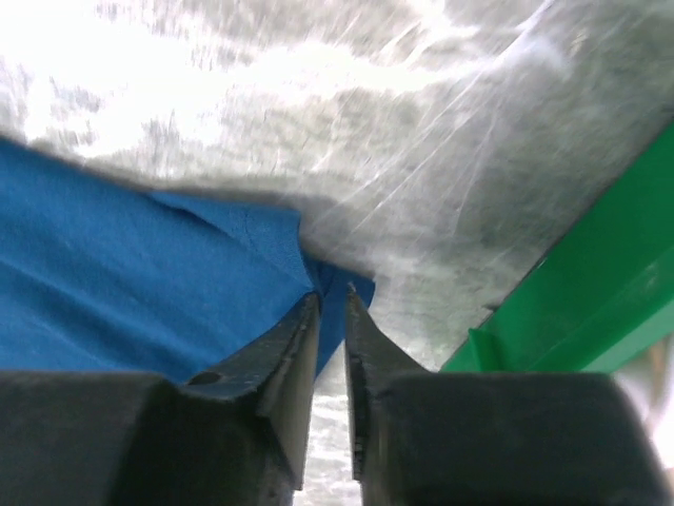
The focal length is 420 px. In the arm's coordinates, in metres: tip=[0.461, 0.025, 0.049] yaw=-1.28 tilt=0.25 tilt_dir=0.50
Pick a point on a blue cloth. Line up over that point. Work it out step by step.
Blue cloth: at (122, 279)
Spot straight below the gripper: (337, 249)
Offset right in the image: about -0.092 m
Offset up in the image: about -0.011 m
Image right, in the arm's axes = (cos(yaw), sin(yaw)) = (cos(-1.28), sin(-1.28)) = (0.287, -0.958)
Image up, in the arm's axes = (-sin(yaw), cos(yaw)) = (0.958, 0.287)
Move = offset right * image right + offset up * image up = -0.092 * (0.287, -0.958) + (-0.011) * (0.958, 0.287) = (-0.037, 0.085) m
Goal = tip + move = (0.461, 0.025) + (-0.037, 0.085) = (0.424, 0.110) m
Length of the move = sqrt((-0.037)^2 + 0.085^2) = 0.093 m
Lined up before the move (within 0.02 m)? 0.093 >= 0.02, so no
